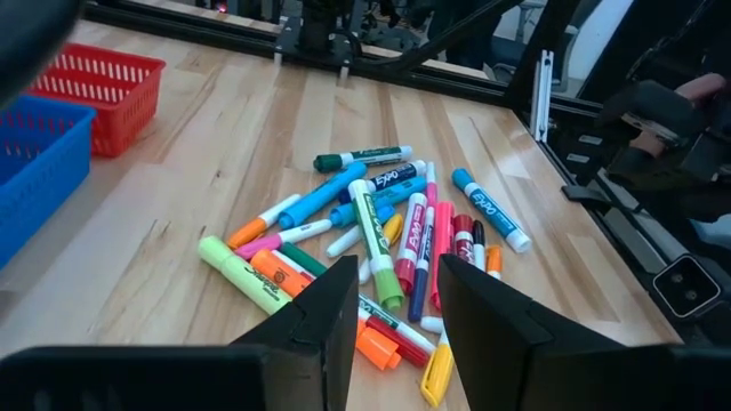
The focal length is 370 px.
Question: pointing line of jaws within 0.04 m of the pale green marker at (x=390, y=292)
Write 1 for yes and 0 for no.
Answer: 0

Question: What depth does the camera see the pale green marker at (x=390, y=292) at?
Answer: 0.259 m

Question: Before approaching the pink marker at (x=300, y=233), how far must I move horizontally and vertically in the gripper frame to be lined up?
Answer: left 0.065 m, down 0.066 m

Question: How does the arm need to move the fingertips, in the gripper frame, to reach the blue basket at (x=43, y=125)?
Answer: left 0.262 m, up 0.020 m, forward 0.191 m

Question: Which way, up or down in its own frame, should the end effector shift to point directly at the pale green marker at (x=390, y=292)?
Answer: down

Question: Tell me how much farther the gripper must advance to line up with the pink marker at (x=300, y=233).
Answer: 0.179 m

